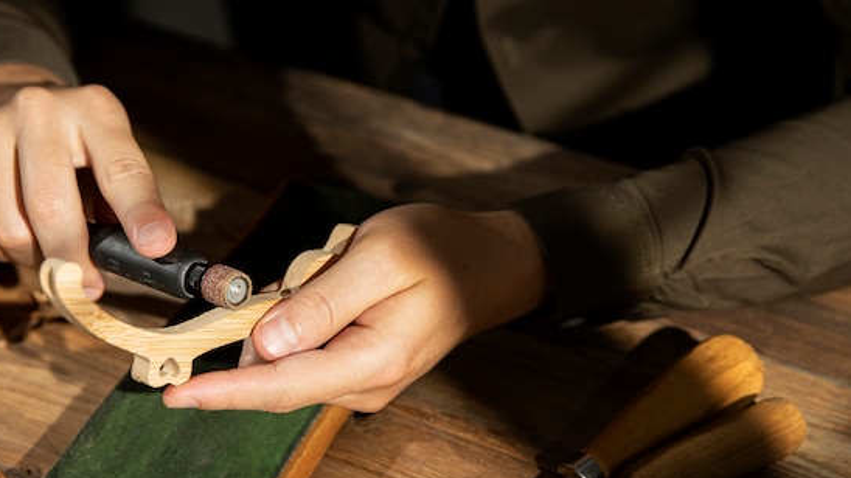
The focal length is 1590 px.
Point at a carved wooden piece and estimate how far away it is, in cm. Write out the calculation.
Position in the image: (180, 337)
Edges: (75, 325), (342, 250)
Apparent span = sqrt((342 - 75)**2 + (325 - 250)**2) = 277 px
Physical span ~ 11.0 cm
Depth = focal length * physical span / apparent span = 1590 * 11.0 / 277 = 63.1 cm
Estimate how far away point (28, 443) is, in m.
0.739
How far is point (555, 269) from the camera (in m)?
0.749
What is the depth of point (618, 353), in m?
0.776
